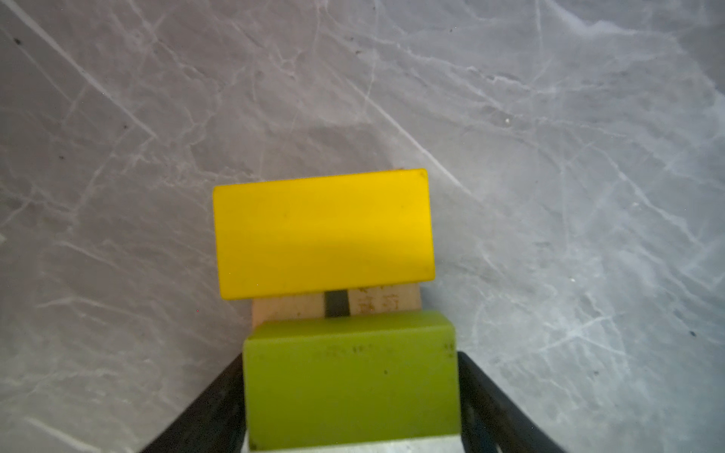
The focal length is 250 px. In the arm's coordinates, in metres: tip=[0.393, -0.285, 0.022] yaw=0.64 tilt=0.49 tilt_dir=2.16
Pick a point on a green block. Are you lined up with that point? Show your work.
Green block: at (353, 379)
Where the gripper would land: (351, 369)
Error right in the image ≈ -0.001 m
Error up in the image ≈ 0.009 m (measured parallel to the ground, though from here the point appears below the landing spot)
Image right, in the arm's axes = (cos(yaw), sin(yaw)) = (cos(0.64), sin(0.64)) = (0.802, 0.597)
Image up, in the arm's axes = (-sin(yaw), cos(yaw)) = (-0.597, 0.802)
Move = error right · image right + error up · image up = -0.001 · (0.802, 0.597) + 0.009 · (-0.597, 0.802) = (-0.006, 0.007) m
New position = tip + move = (0.393, -0.285) + (-0.006, 0.007) = (0.387, -0.278) m
Length of the move = √((-0.006)² + 0.007²) = 0.009 m
Lined up (within 0.02 m)? 0.009 < 0.02, so yes
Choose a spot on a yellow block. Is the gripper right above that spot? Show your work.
Yellow block: at (313, 234)
Where the gripper would land: (351, 369)
Error right in the image ≈ -0.011 m
Error up in the image ≈ 0.047 m
Image right, in the arm's axes = (cos(yaw), sin(yaw)) = (cos(0.64), sin(0.64)) = (0.802, 0.597)
Image up, in the arm's axes = (-sin(yaw), cos(yaw)) = (-0.597, 0.802)
Move = error right · image right + error up · image up = -0.011 · (0.802, 0.597) + 0.047 · (-0.597, 0.802) = (-0.037, 0.031) m
New position = tip + move = (0.393, -0.285) + (-0.037, 0.031) = (0.356, -0.254) m
Length of the move = √((-0.037)² + 0.031²) = 0.048 m
Lined up (within 0.02 m)? 0.048 ≥ 0.02, so no
